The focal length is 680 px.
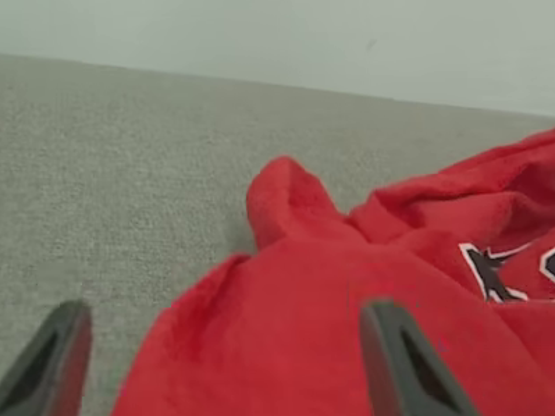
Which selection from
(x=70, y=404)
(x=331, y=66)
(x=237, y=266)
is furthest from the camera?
(x=331, y=66)

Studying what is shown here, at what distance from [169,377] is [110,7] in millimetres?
483

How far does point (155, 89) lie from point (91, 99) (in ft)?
0.159

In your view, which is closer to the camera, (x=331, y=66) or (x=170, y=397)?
(x=170, y=397)

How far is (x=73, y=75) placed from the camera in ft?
1.308

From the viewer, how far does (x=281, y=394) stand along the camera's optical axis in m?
0.171

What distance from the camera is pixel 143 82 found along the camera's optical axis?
413mm

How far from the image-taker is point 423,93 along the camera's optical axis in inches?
27.30

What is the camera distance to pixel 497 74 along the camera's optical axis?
70.2 cm

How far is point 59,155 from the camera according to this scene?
11.99 inches

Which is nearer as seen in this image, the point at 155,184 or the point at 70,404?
the point at 70,404

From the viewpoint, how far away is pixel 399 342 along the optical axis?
96 mm

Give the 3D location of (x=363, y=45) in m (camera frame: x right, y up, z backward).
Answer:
(0.078, 0.150, -0.653)

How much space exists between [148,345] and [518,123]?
0.411m

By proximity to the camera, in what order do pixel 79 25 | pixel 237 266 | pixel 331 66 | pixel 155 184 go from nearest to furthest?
pixel 237 266, pixel 155 184, pixel 79 25, pixel 331 66

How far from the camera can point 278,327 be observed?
19.0cm

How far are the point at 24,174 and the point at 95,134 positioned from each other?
0.178 feet

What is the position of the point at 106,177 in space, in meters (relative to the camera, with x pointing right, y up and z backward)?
(-0.076, 0.013, -0.295)

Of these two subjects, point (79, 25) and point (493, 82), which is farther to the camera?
point (493, 82)

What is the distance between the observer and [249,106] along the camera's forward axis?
41.2 centimetres

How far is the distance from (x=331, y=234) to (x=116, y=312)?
0.080m

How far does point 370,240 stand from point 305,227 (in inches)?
1.15

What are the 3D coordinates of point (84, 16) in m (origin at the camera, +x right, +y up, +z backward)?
(-0.165, 0.163, -0.576)
